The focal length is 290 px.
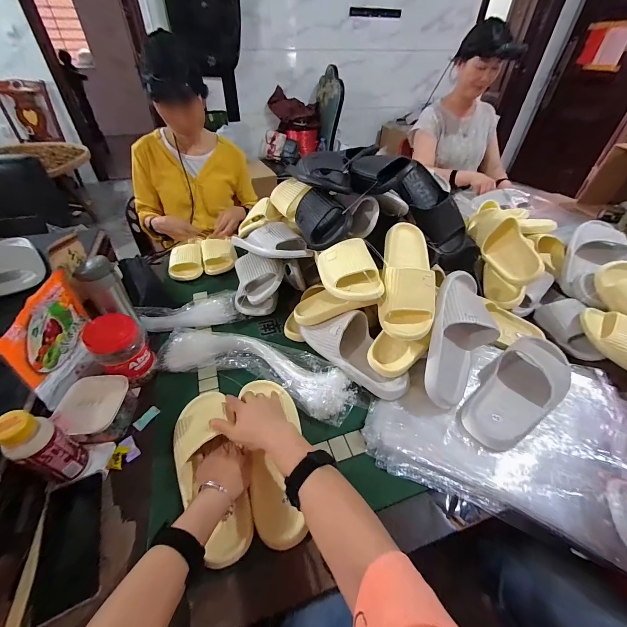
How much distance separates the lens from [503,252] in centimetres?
72.6

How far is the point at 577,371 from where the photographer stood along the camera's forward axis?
0.613 m

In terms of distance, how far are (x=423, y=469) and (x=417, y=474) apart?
0.014 meters

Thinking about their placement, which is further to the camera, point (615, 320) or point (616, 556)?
point (615, 320)

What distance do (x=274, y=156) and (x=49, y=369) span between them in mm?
2366

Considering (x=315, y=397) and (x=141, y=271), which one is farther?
(x=141, y=271)

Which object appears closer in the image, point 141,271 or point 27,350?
point 27,350

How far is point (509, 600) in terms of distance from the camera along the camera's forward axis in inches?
18.32

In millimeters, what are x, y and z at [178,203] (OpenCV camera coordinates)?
(-481, -392, 1022)

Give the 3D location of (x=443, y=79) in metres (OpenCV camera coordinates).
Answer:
(0.573, -1.040, 1.292)

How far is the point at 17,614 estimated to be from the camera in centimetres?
36.6

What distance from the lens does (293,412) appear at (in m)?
0.545

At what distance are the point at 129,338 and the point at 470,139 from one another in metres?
1.566

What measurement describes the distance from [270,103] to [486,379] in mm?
2533

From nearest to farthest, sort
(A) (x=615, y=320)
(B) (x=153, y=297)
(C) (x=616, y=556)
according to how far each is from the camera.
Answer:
1. (C) (x=616, y=556)
2. (A) (x=615, y=320)
3. (B) (x=153, y=297)

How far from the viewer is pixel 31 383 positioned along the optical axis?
44.4cm

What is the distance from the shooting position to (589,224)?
78.1 cm

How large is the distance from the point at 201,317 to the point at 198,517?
0.464 metres

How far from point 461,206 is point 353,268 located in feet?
3.156

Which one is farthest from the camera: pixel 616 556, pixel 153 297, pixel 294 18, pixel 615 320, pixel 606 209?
pixel 294 18

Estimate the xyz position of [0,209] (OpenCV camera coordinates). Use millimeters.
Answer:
(-1092, -362, 988)

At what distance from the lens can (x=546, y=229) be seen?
0.803 m

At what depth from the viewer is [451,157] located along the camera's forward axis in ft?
4.205
